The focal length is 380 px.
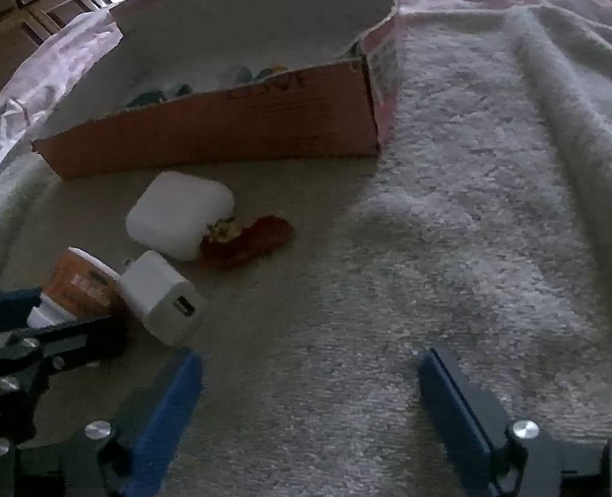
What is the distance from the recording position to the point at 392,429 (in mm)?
108

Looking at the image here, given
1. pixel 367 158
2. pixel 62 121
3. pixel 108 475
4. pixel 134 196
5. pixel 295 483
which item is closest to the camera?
pixel 108 475

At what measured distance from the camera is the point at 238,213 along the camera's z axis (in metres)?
0.184

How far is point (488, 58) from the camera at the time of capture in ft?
0.681

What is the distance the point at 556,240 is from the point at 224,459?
0.497 feet

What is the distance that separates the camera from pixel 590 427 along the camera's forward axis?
85 mm

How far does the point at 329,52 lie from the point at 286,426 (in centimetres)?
25.0

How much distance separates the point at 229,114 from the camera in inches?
6.94

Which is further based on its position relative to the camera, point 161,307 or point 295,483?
point 161,307

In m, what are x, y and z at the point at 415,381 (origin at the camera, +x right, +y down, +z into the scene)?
(0.037, 0.044, 0.116)

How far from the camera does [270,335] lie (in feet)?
0.462

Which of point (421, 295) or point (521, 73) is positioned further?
point (521, 73)

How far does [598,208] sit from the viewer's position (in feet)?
0.392

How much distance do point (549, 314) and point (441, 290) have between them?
1.67 inches

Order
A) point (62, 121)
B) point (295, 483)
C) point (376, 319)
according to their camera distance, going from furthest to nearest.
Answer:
point (62, 121) > point (376, 319) > point (295, 483)

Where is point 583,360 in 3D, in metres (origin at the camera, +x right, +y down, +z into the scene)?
(0.095, 0.038, 0.098)

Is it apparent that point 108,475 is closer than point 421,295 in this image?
Yes

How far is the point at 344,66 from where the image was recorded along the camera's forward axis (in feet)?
0.471

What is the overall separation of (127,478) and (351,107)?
0.160 metres

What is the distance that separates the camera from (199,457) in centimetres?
11.9

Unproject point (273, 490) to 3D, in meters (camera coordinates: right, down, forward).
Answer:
(-0.011, 0.081, 0.106)

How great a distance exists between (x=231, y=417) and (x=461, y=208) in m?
0.124

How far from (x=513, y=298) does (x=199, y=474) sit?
0.131 meters
